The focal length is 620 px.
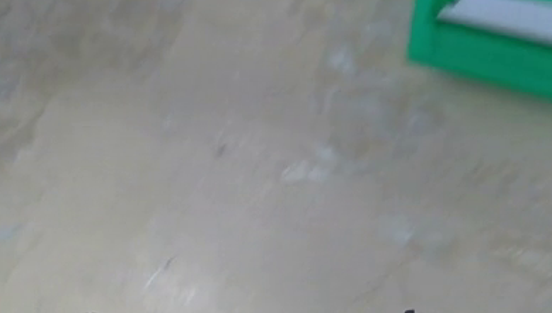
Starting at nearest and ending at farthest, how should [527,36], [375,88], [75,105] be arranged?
[527,36]
[375,88]
[75,105]

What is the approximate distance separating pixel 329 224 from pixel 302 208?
2.2 cm

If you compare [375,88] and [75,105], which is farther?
[75,105]

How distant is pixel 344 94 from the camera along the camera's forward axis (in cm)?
43.8

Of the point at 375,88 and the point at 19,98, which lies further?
the point at 19,98

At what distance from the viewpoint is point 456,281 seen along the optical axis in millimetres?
371

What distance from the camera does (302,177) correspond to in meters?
0.424

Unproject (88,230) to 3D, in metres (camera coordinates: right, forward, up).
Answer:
(-0.142, 0.457, -0.056)

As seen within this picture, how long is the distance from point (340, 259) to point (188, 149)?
14.3cm

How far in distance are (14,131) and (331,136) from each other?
273 mm

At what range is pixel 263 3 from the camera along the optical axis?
1.596 ft

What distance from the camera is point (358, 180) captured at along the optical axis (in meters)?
0.412

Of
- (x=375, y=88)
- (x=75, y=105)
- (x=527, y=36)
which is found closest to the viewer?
(x=527, y=36)

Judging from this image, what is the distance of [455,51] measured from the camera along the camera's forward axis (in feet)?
1.262

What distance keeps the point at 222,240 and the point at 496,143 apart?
19.1cm

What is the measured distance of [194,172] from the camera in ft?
1.475

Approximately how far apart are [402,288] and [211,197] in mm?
148

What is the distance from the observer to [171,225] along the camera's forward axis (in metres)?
0.439

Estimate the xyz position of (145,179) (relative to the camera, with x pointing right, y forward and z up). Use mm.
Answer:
(-99, 459, -17)

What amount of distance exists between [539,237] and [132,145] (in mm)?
295

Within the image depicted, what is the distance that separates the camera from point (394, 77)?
43.1 cm

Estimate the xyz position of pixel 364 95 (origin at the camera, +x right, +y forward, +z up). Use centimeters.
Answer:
(6.1, 43.3, 4.2)
